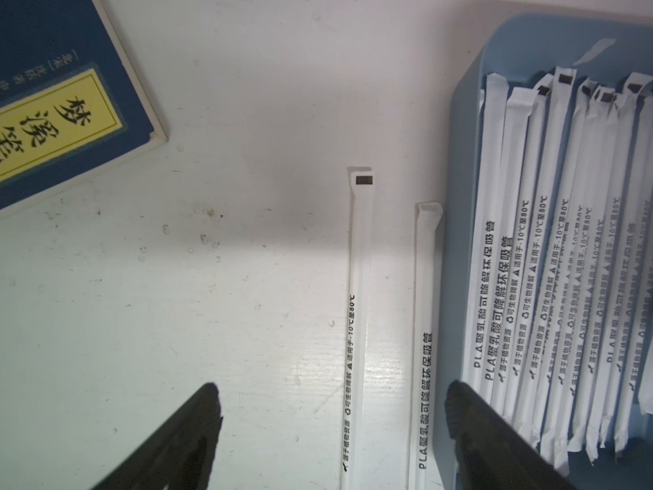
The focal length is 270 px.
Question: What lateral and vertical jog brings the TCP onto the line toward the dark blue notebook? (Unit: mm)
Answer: 149 millimetres to the left / 81 millimetres up

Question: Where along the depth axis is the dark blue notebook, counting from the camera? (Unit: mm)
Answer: 141 millimetres

